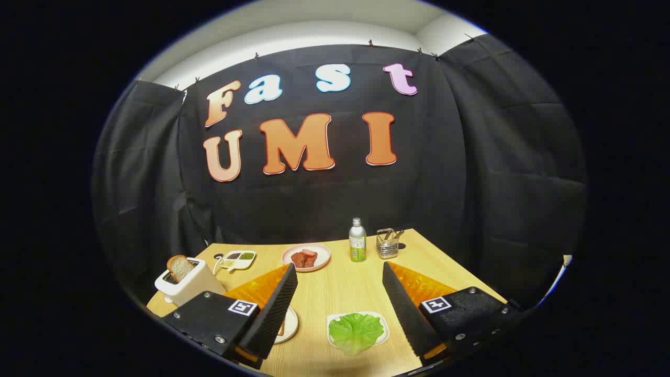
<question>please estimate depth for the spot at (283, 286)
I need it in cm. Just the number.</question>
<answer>10.2</answer>
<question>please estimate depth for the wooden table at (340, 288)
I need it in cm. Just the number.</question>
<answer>45.3</answer>
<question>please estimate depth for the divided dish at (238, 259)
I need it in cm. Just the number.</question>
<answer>58.9</answer>
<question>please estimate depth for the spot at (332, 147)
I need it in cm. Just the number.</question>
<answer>77.7</answer>
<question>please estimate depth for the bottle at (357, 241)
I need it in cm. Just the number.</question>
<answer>56.4</answer>
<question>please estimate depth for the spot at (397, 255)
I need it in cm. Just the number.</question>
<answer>58.5</answer>
